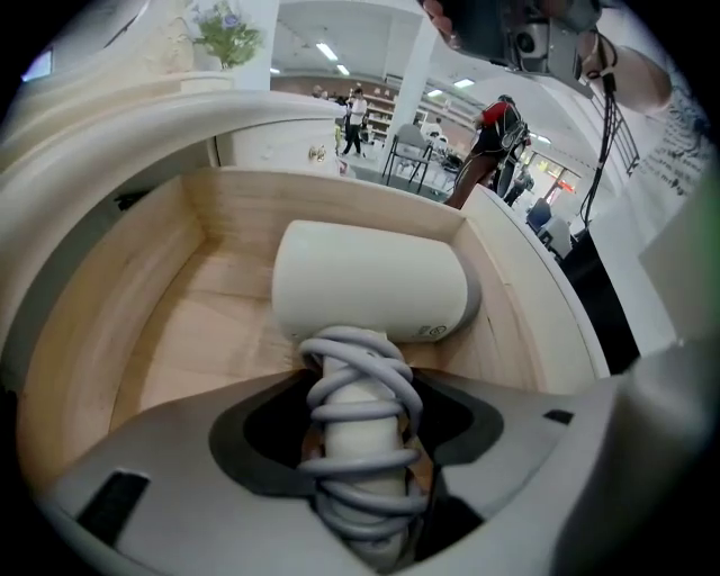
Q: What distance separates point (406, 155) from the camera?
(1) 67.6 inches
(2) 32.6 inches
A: (1) 67.6 inches
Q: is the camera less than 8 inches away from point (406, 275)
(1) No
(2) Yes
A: (2) Yes
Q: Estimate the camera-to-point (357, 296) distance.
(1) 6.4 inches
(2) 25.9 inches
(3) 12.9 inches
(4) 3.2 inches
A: (4) 3.2 inches
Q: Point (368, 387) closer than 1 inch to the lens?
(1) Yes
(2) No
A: (2) No
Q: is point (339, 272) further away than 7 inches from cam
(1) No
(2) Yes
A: (1) No
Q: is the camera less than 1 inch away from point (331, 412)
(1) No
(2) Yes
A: (1) No
